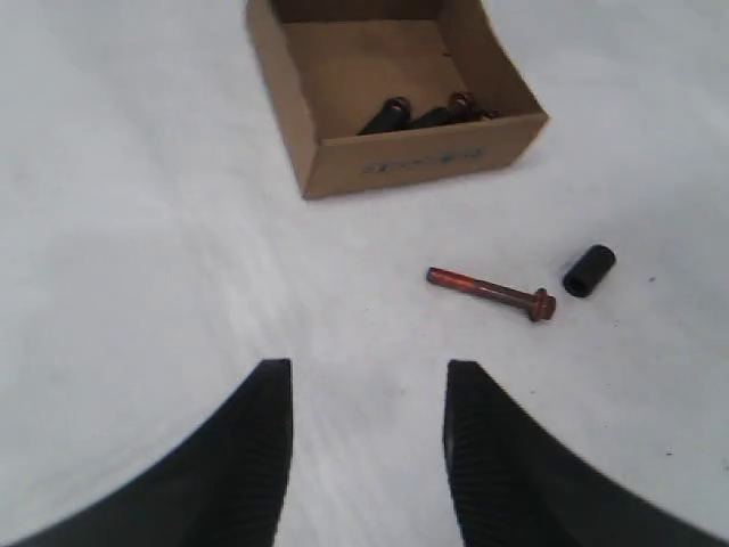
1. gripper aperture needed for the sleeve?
0.7 in
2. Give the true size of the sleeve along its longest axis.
1.5 in
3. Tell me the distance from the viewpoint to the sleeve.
13.1 in
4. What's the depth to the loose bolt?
12.4 in
